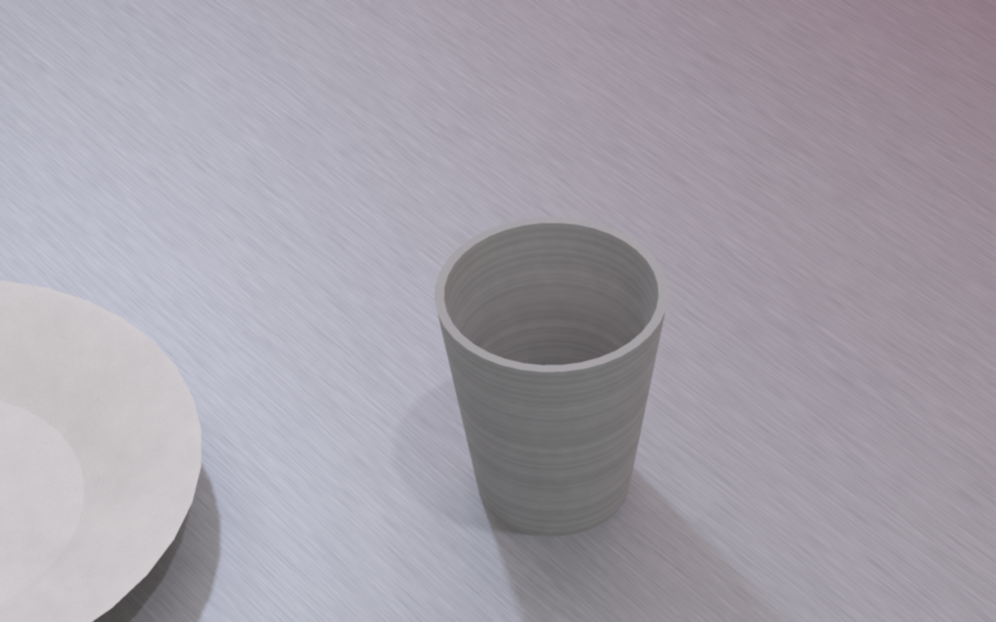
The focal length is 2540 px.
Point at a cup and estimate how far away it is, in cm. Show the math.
Position in the image: (552, 416)
Edge pixels: (504, 522), (566, 218)
Apparent span = sqrt((566 - 504)^2 + (522 - 218)^2) = 310 px
Physical span ≈ 10.3 cm
Depth = focal length * physical span / apparent span = 2540 * 10.3 / 310 = 84.4 cm
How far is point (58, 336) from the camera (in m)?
0.888
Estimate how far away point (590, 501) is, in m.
0.823
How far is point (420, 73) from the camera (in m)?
1.024
